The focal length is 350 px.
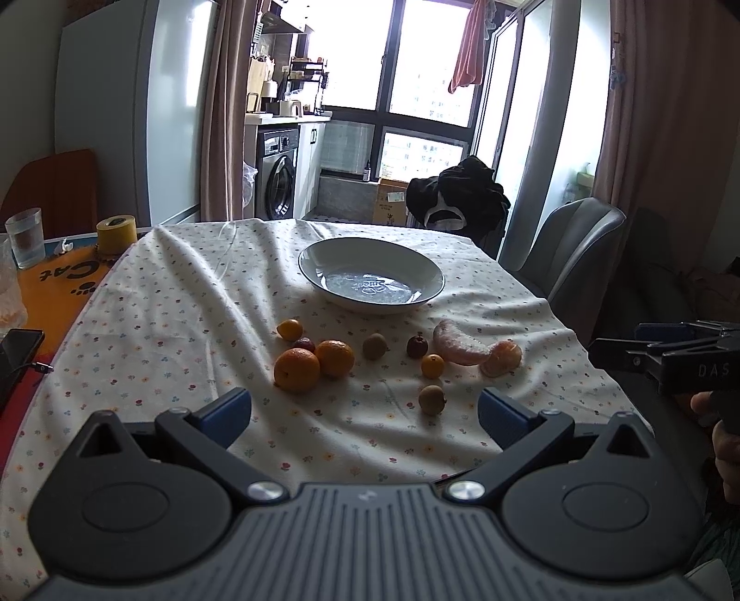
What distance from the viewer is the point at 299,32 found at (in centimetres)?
190.6

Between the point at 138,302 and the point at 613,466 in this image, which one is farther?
the point at 138,302

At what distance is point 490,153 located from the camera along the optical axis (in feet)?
6.66

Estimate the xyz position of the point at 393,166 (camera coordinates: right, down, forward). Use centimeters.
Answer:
(26.0, -130.4, 297.7)

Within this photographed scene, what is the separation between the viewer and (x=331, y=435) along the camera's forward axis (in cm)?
27.7

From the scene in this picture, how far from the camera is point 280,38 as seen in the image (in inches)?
89.71

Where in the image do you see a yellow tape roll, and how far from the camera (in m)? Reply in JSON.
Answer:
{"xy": [116, 230], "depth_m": 0.486}

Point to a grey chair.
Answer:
(567, 252)

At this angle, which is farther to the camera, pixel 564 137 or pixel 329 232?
pixel 564 137

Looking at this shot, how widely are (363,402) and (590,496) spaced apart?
0.28 metres

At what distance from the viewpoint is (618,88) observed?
836mm

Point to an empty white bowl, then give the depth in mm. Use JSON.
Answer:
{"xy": [371, 276], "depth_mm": 532}

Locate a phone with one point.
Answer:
(16, 349)

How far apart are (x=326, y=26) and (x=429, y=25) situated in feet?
3.00

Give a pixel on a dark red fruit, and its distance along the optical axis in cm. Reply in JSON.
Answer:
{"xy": [416, 346], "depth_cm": 38.4}

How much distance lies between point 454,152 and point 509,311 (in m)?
2.75

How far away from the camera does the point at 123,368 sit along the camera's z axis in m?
0.29

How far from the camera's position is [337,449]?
10.51 inches

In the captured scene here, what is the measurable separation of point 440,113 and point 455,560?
317.3 cm

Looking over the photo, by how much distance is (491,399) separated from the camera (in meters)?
0.12

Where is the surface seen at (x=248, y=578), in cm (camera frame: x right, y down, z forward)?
(-1.7, 4.0, 3.7)

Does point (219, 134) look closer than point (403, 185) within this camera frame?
Yes
